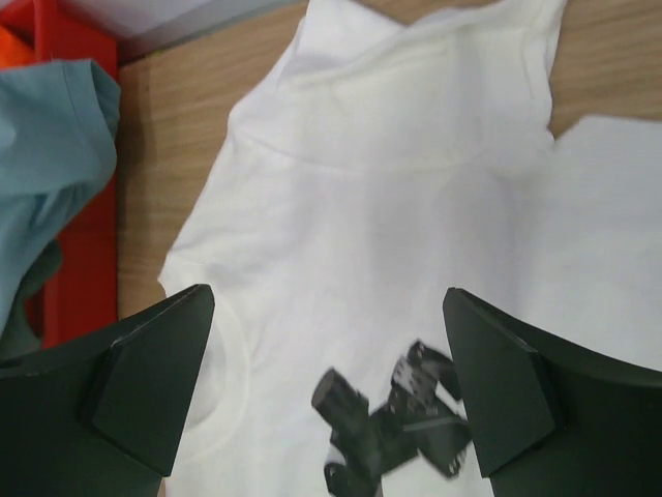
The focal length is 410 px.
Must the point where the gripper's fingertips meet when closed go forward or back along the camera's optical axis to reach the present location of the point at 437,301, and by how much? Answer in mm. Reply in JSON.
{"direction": "forward", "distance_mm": 89}

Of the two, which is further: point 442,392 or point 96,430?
point 442,392

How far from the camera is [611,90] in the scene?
0.190m

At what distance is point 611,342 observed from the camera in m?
0.192

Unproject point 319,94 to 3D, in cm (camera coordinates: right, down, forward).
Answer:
(-0.9, -10.7, 28.2)

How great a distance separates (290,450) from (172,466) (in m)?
0.206

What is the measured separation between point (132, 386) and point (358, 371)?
19.3 centimetres

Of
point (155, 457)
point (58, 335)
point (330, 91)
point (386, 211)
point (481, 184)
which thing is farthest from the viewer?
point (58, 335)

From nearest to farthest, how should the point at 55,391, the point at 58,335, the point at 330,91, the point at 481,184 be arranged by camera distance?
the point at 55,391 < the point at 481,184 < the point at 330,91 < the point at 58,335

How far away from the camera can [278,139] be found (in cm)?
30.2

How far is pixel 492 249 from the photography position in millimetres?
221

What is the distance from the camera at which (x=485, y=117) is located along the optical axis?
0.726 ft

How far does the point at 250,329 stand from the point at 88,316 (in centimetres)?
18.8

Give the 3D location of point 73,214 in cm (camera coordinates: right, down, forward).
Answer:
(-22.8, -2.9, 35.4)

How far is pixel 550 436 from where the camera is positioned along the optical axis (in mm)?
77

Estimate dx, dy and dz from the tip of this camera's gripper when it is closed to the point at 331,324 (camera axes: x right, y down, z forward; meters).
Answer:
(0.002, 0.035, 0.129)

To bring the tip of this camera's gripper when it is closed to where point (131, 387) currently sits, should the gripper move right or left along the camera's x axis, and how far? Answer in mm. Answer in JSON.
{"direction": "left", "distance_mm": 43}

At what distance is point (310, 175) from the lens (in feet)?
0.940

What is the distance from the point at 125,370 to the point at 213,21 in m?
0.344

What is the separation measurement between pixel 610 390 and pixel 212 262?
1.043 feet

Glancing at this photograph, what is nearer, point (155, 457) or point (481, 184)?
point (155, 457)

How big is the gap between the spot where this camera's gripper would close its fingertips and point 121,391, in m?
0.077

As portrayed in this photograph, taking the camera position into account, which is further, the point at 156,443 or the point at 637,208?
the point at 637,208

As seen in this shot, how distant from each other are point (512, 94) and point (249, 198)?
0.644 ft

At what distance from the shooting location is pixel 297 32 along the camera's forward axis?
0.955ft

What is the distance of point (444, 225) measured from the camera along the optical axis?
23.5 centimetres

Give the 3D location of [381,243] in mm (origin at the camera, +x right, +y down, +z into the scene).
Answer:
(31, -3, 257)
